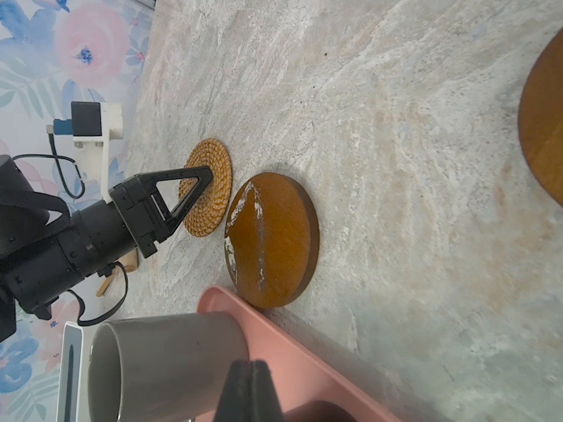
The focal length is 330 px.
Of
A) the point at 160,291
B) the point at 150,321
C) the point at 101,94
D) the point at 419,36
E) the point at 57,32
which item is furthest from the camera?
the point at 101,94

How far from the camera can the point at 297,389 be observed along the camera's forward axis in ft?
0.85

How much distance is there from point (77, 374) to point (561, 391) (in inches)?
21.58

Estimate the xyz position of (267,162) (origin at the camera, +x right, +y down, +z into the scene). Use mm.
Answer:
(-16, -43, 315)

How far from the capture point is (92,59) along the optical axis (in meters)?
0.58

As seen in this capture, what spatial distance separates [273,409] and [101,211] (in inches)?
11.12

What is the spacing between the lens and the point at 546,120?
6.54 inches

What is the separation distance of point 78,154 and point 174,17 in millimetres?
306

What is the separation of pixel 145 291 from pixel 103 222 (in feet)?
0.68

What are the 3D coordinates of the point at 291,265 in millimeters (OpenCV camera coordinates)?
(6, 39, 266)

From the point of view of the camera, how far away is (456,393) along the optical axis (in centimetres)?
19.2

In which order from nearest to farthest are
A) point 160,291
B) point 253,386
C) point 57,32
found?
point 253,386 → point 160,291 → point 57,32

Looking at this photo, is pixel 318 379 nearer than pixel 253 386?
No

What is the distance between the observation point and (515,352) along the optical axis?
6.92 inches

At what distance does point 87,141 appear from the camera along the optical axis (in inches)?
11.40

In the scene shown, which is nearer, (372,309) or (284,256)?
(372,309)

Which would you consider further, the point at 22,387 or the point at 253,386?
the point at 22,387

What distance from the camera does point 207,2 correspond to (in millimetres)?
425

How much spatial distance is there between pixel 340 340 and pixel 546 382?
10.9 centimetres

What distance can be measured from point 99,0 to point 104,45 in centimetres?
7.3

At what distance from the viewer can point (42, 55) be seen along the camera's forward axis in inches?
20.70

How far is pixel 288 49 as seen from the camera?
0.31 m

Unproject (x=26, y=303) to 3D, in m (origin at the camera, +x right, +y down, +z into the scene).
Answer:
(-0.220, 0.075, 0.272)
